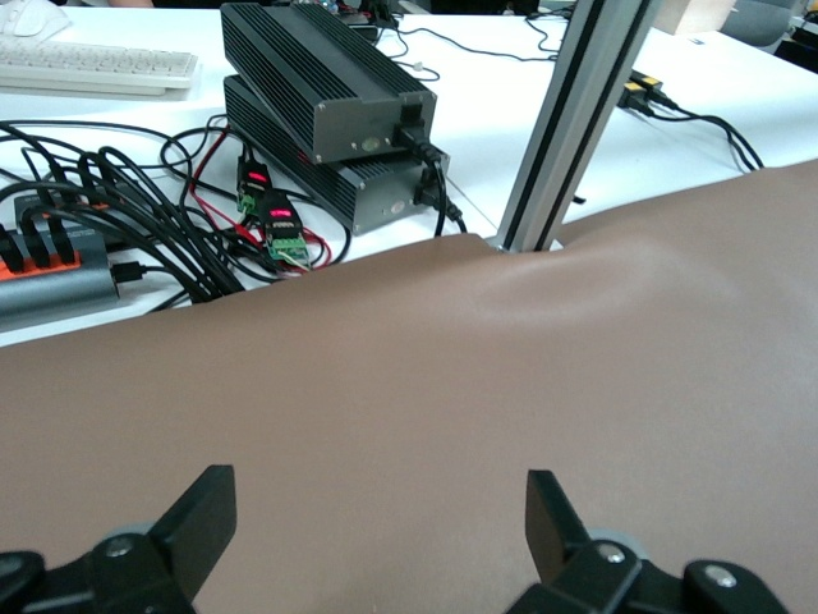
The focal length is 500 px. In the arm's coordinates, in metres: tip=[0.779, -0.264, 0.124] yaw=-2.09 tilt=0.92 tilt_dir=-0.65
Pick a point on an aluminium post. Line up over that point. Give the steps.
Aluminium post: at (561, 129)
Spot straight below the gripper: (356, 612)
Error right in the picture ≈ 0.127 m
Error up in the picture ≈ 0.296 m
Picture right, in the arm's axes = (cos(yaw), sin(yaw)) = (cos(-2.09), sin(-2.09)) = (-0.496, -0.868)
Picture up, in the arm's axes = (-sin(yaw), cos(yaw)) = (0.868, -0.496)
Move = error right × picture right + error up × picture up = 0.127 × (-0.496, -0.868) + 0.296 × (0.868, -0.496) = (0.194, -0.257) m
Goal = tip + move = (0.779, -0.264) + (0.194, -0.257) = (0.973, -0.521) m
Length of the move = √(0.194² + (-0.257)²) = 0.322 m
Lined up to begin with (within 0.02 m)? 0.322 ≥ 0.02, so no
